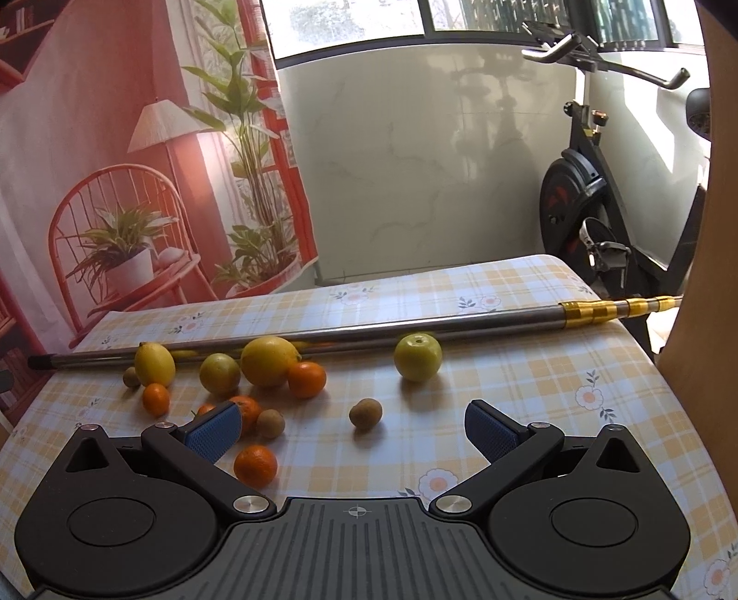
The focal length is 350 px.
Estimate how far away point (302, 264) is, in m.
1.278
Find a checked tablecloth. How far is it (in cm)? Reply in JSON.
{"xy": [507, 295], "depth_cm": 42.1}
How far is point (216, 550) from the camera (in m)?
0.045
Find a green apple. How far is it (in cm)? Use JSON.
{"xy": [417, 357], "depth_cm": 31.3}
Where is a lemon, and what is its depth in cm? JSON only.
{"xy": [154, 364], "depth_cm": 36.3}
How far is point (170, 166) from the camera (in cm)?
76.3
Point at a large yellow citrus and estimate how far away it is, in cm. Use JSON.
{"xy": [270, 361], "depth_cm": 33.9}
